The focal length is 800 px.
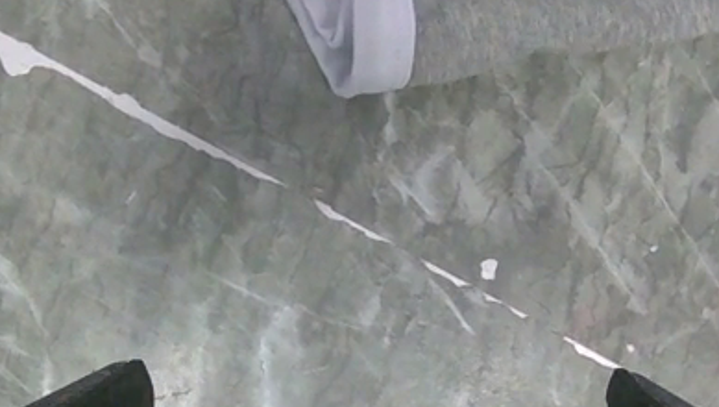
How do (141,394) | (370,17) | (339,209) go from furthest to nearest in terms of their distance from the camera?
(339,209), (370,17), (141,394)

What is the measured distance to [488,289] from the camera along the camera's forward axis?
0.888ft

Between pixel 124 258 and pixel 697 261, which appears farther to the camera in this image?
pixel 697 261

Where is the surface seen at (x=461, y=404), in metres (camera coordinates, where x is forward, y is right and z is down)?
(0.271, 0.036, 0.070)

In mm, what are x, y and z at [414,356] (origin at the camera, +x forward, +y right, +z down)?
(269, 19, 52)

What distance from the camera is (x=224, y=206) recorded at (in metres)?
0.259

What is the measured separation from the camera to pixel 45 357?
10.04 inches

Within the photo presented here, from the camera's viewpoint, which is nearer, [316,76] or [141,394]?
[141,394]

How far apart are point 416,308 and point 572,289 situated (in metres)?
0.056

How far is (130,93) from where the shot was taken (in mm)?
254

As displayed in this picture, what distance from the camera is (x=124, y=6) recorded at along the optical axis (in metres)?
0.253

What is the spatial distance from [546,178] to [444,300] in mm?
54

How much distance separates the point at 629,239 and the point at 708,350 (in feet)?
0.175

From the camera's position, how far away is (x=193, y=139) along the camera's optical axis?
0.257m

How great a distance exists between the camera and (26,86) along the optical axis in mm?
251

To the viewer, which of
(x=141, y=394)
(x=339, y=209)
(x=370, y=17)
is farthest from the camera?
(x=339, y=209)

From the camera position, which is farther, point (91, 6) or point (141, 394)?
point (91, 6)

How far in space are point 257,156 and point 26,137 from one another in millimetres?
69

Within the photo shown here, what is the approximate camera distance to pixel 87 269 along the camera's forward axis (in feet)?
0.837

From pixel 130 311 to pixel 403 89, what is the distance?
4.45 inches

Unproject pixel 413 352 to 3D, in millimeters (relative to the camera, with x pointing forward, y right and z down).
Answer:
(269, 19, 51)

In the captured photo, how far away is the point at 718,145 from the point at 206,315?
18.6cm

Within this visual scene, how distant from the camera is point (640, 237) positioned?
0.276 m
